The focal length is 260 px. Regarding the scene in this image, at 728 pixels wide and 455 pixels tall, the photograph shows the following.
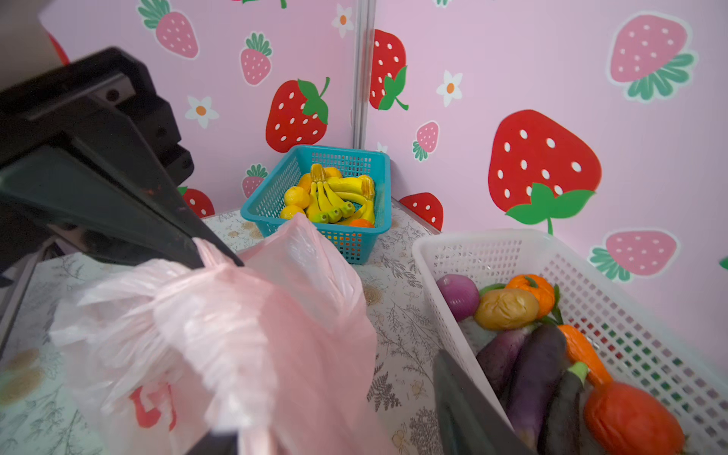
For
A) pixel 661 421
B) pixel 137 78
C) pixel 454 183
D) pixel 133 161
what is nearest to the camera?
pixel 133 161

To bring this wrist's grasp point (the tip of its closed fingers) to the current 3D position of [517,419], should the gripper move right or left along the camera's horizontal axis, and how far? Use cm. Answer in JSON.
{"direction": "right", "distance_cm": 16.6}

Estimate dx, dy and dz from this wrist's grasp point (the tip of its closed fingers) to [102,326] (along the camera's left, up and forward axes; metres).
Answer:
(0.102, 0.011, 0.008)

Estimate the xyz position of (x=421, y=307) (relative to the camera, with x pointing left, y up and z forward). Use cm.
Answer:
(-10.6, -13.7, 43.5)

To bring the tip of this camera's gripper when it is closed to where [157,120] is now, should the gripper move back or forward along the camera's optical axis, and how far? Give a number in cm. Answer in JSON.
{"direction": "forward", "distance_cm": 4.6}

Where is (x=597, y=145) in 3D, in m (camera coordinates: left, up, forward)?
(-0.343, 0.102, 0.367)

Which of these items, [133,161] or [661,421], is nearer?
[133,161]

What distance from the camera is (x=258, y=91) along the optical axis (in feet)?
1.947

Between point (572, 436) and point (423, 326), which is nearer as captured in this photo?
point (572, 436)

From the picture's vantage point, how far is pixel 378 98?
2.317 feet

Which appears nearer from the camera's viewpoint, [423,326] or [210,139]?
[423,326]

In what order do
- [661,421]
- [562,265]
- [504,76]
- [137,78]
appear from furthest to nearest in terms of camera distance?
[504,76] → [562,265] → [661,421] → [137,78]

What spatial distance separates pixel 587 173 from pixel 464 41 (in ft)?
1.003

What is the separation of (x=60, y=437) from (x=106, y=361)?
12.42 inches

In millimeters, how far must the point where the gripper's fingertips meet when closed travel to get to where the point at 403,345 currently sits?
318

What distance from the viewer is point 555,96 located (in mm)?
393

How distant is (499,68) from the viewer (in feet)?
1.461

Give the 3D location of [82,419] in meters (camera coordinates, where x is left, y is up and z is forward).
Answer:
(0.310, -0.208, 0.285)

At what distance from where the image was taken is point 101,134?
0.325 feet

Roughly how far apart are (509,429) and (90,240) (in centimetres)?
17.5

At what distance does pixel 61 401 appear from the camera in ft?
0.970

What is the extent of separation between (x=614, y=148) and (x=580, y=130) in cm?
4.7

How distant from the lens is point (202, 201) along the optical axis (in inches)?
25.03

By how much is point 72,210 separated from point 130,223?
0.016 metres

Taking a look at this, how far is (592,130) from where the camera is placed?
366 millimetres

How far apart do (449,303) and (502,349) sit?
8.2cm

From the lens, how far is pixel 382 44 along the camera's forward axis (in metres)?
0.647
